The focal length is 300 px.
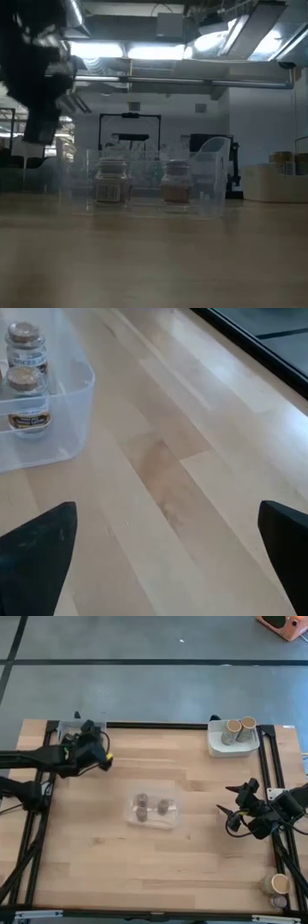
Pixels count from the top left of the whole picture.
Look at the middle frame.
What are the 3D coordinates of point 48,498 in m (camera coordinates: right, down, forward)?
(-0.090, 0.031, 0.249)

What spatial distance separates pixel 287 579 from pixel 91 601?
0.485 feet

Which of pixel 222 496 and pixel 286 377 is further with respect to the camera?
pixel 286 377

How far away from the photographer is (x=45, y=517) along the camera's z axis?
0.087 metres

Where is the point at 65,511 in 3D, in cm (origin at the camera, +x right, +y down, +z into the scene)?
(-2.8, 1.6, 9.2)

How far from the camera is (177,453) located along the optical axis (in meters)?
0.312

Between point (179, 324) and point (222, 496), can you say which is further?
point (179, 324)

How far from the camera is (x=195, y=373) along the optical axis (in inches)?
16.65

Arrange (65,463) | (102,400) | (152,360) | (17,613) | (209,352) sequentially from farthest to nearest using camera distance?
1. (209,352)
2. (152,360)
3. (102,400)
4. (65,463)
5. (17,613)

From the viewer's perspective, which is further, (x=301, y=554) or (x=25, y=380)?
(x=25, y=380)

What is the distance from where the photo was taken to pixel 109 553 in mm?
227

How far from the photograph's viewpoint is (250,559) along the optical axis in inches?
9.65

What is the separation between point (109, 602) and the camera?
203 mm

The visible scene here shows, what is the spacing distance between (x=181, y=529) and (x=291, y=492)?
12.9cm

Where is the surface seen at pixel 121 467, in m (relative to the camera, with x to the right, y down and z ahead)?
(-0.032, 0.005, 0.286)

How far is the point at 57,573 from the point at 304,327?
3.549m

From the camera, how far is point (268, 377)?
0.451 meters

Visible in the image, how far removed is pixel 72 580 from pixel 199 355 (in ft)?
1.239

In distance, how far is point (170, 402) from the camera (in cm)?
36.7

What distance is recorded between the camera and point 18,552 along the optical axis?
0.065 m

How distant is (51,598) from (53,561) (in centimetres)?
1.1

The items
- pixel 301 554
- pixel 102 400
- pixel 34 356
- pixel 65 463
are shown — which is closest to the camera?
pixel 301 554

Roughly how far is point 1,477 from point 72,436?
0.071 m
